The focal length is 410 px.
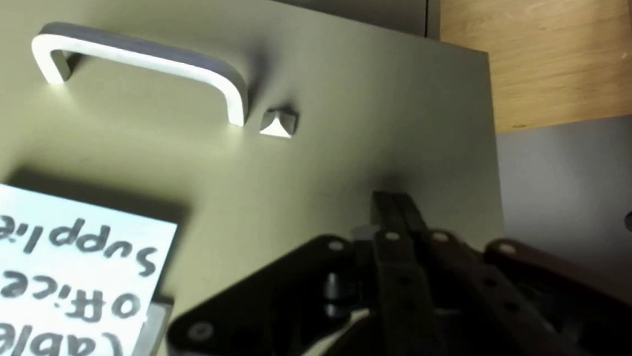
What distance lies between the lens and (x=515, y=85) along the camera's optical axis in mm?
802

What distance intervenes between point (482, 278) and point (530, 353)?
2.7 cm

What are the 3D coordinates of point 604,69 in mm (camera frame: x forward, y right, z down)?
(741, 517, -194)

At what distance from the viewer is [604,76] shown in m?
0.75

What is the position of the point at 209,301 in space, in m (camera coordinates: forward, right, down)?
(0.095, -0.025, 0.029)

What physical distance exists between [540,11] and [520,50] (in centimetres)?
7.8

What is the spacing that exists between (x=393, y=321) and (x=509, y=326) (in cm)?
2.3

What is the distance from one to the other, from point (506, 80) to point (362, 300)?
795 millimetres

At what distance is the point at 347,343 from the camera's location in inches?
3.39

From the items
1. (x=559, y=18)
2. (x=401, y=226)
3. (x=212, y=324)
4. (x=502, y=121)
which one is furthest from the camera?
(x=502, y=121)

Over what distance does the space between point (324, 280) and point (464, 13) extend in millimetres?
707

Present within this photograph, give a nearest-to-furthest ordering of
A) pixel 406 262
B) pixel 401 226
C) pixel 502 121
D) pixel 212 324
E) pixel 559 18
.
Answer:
pixel 212 324
pixel 406 262
pixel 401 226
pixel 559 18
pixel 502 121

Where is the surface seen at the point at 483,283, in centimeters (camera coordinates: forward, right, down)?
(9.7, 4.0, 2.5)

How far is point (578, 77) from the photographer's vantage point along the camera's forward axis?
0.77 meters

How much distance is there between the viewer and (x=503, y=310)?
0.286ft

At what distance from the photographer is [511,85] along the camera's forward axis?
31.75 inches

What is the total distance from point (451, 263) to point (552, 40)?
755mm

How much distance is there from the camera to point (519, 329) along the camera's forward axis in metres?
0.08

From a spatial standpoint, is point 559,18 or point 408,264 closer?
point 408,264

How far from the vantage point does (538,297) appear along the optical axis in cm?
10.8

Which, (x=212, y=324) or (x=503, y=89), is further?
(x=503, y=89)

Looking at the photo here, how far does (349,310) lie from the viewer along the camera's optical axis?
12.5cm
